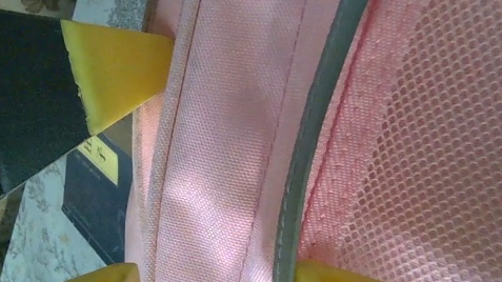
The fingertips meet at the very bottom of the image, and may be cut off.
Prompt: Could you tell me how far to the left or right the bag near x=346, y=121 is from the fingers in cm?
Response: 3.7 right

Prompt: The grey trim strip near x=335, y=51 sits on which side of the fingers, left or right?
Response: right

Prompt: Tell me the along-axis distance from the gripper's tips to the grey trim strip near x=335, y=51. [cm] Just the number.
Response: 2.3

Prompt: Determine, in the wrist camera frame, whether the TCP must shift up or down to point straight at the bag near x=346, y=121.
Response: up

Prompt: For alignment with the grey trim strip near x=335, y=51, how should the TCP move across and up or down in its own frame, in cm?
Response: 2.8 right, 4.7 up

